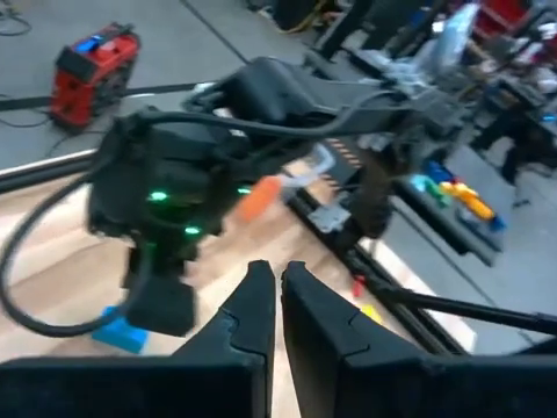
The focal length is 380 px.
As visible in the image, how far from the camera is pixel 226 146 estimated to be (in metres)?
0.260

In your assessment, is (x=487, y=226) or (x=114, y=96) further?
(x=114, y=96)

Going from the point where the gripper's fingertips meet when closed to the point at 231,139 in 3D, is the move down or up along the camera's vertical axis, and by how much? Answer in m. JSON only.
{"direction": "up", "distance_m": 0.068}

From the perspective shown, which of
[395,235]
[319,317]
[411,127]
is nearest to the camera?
[319,317]

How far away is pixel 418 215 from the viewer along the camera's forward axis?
42.53 inches

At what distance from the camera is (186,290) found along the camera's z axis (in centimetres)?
31.8

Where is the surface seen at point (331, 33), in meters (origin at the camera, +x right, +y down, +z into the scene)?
(0.154, -0.521, 1.133)

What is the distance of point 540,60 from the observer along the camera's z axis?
4.263 m

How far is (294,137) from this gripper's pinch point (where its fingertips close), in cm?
16.6

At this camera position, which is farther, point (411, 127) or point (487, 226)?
point (487, 226)

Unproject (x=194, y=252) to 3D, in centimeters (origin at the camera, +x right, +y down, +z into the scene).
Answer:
(-7.7, 4.0, 33.8)

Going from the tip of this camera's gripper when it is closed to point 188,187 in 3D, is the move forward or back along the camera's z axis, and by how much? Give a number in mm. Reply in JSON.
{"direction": "forward", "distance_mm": 147}

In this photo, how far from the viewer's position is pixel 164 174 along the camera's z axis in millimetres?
236

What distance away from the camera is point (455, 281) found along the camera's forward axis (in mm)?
2667

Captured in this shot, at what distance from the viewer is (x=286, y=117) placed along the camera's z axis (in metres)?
0.263

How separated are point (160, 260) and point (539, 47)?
520.3 cm

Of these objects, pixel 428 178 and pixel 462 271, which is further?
pixel 462 271

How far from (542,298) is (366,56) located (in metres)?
2.914

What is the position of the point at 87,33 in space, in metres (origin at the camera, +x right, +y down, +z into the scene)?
(-1.242, -1.145, 2.336)

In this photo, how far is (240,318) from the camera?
0.229 ft

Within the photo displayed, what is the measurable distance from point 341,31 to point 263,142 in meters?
1.000

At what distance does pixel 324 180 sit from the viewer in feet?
3.113

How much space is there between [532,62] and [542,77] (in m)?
0.233

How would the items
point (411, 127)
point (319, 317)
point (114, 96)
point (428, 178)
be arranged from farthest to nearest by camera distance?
point (114, 96) > point (428, 178) > point (411, 127) > point (319, 317)

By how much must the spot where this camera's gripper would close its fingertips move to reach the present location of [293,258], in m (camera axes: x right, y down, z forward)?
(0.026, 0.075, 0.617)

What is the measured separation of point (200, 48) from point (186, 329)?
3124 mm
